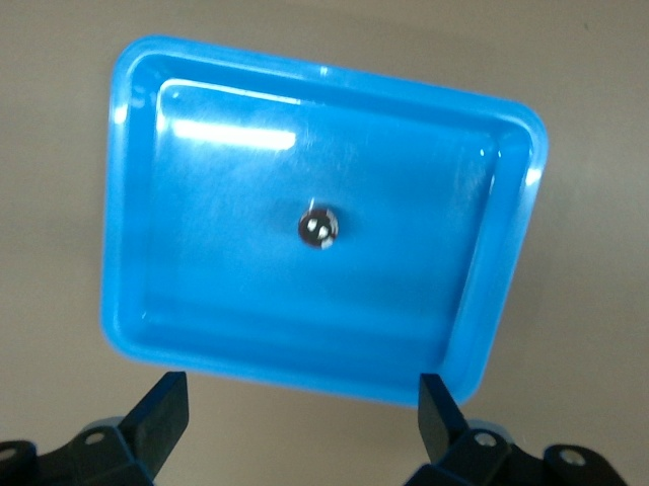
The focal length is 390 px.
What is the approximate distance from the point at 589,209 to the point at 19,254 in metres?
0.51

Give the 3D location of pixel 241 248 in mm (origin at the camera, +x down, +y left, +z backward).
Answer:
(1, 76, -347)

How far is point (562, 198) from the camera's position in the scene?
0.34m

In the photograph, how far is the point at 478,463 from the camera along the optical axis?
3.73 inches

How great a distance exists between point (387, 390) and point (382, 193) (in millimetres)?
173

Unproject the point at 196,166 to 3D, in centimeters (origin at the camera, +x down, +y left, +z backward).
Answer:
(-6.8, 11.1, -33.1)

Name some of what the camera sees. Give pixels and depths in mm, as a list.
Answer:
- capacitor [317, 226]: 294 mm
- blue tray [478, 334]: 338 mm

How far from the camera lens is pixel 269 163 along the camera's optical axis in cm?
33.0

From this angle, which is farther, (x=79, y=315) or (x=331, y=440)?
(x=331, y=440)

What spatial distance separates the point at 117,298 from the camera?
33.1 cm

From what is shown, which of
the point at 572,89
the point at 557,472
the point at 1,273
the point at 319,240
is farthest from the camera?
the point at 1,273

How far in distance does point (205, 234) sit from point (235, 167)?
0.07 metres

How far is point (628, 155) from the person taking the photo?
0.33m

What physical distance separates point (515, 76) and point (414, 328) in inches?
9.09

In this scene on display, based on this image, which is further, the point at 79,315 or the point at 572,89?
the point at 79,315

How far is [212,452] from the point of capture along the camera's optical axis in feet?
1.29

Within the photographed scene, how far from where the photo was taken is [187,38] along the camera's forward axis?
12.18 inches

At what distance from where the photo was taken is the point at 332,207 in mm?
339
